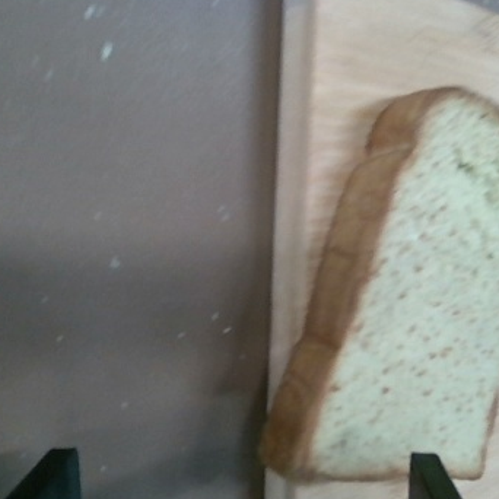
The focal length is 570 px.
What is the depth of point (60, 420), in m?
0.156
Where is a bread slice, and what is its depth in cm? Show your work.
Location: (420, 294)
Opposite edges: (366, 479), (467, 91)
Size in pixels = sqrt((467 - 366)^2 + (479 - 91)^2) = 401 px
True size ≈ 14.0 cm
Distance from the camera = focal length * true size / size in pixels = 570 * 14.0 / 401 = 19.9 cm
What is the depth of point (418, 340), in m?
0.201
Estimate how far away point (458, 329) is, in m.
0.216
